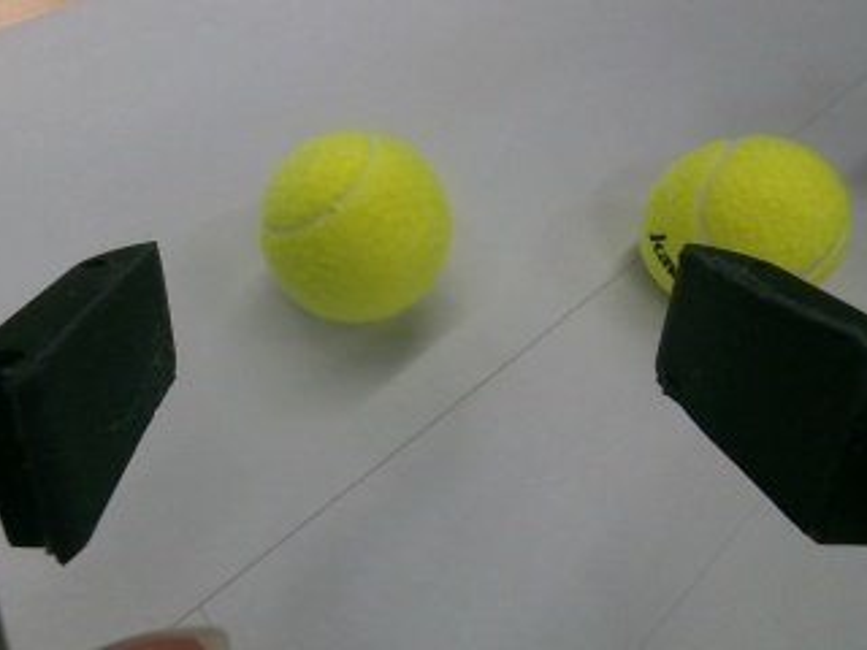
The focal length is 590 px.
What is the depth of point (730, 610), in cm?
18.2
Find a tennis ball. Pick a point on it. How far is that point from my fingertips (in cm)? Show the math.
Where the fingertips would meet: at (404, 299), depth: about 10.8 cm
Tennis ball: at (356, 215), depth: about 17.7 cm
Ahead = object depth - fingertip depth = 17.7 - 10.8 = 6.9 cm
Right of the fingertips: about -1.1 cm
Down from the fingertips: about -2.8 cm
Total distance = sqrt(ahead^2 + right^2 + down^2) = sqrt(6.9^2 + (-1.1)^2 + (-2.8)^2) = 7.5 cm
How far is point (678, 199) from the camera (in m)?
0.21
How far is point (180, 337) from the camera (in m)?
0.22
